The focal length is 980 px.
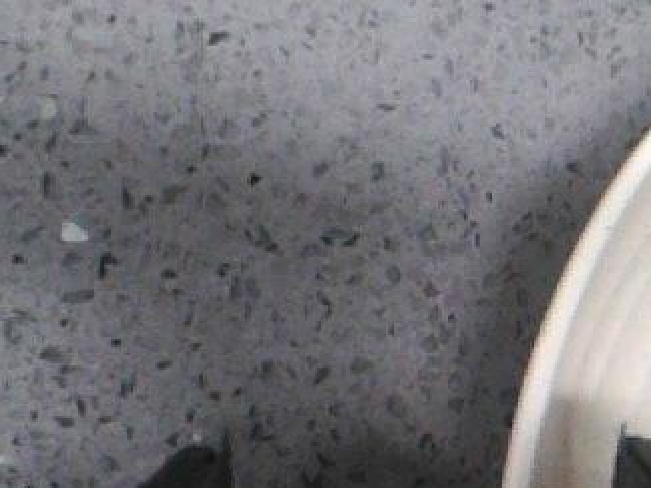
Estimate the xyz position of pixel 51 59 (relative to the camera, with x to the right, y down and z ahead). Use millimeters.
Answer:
(-37, -25, 142)

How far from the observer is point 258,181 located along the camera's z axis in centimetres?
14.4

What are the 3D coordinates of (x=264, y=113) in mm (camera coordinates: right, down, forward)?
(-9, -19, 146)

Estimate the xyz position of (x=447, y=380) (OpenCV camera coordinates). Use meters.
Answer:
(0.018, 0.020, 0.144)

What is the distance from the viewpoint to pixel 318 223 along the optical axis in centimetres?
14.5

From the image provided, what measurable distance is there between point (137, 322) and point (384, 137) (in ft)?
0.148

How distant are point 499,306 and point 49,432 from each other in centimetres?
6.6

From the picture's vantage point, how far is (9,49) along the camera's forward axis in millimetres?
141

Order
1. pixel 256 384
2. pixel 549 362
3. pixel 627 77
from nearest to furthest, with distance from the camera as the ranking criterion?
pixel 549 362 < pixel 256 384 < pixel 627 77

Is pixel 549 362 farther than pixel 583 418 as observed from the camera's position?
No

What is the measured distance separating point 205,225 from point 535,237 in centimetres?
5.0

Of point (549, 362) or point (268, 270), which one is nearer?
point (549, 362)

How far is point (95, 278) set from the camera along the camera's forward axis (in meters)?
0.137

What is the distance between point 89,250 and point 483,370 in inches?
2.31

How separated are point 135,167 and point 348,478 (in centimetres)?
5.3

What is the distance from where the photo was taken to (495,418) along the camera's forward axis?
0.145 m

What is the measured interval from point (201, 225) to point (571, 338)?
0.177ft

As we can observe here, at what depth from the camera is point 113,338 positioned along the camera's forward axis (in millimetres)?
136

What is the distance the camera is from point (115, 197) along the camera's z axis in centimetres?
14.0

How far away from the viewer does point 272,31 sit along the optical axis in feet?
0.488

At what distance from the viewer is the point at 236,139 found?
14.5 cm

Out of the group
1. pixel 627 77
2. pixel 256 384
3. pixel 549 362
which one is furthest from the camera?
pixel 627 77

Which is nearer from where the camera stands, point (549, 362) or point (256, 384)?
point (549, 362)
